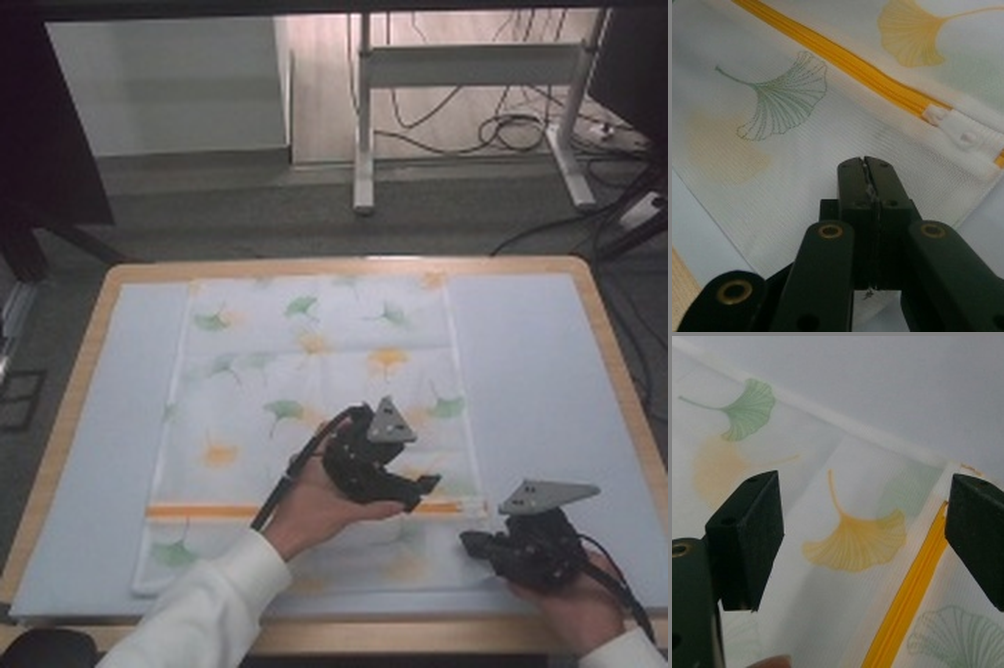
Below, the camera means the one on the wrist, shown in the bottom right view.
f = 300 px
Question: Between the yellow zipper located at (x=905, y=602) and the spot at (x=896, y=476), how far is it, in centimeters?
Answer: My estimate is 7 centimeters.

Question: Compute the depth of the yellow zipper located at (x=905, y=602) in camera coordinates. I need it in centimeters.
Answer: Approximately 14 centimeters.

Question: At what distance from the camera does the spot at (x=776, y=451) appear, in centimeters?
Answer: Its depth is about 18 centimeters.

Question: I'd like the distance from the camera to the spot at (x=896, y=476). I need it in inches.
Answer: The camera is 7 inches from the spot at (x=896, y=476).

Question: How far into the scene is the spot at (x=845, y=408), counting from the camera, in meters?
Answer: 0.20 meters or so.

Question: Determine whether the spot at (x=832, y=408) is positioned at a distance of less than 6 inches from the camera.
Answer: No.

